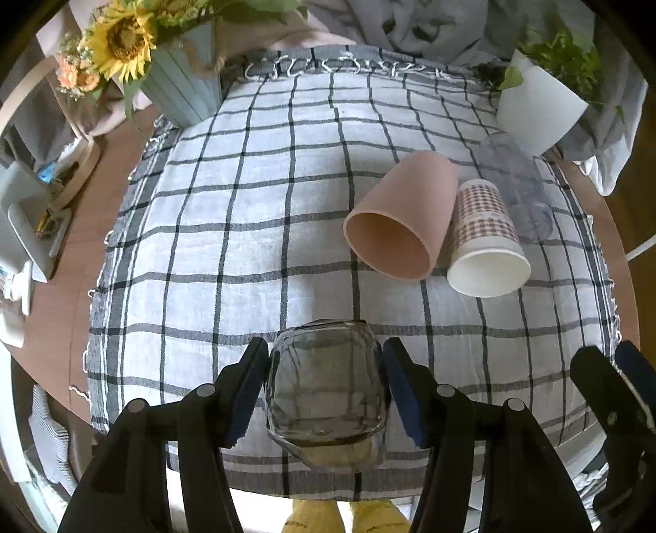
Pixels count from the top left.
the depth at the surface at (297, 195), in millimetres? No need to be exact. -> 242
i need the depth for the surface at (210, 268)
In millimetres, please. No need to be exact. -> 213
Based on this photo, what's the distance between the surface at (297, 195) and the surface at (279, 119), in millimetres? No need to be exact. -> 136
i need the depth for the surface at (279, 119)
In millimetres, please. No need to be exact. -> 280
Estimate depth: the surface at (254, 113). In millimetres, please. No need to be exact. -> 283
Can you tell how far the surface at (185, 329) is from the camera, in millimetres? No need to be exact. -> 190
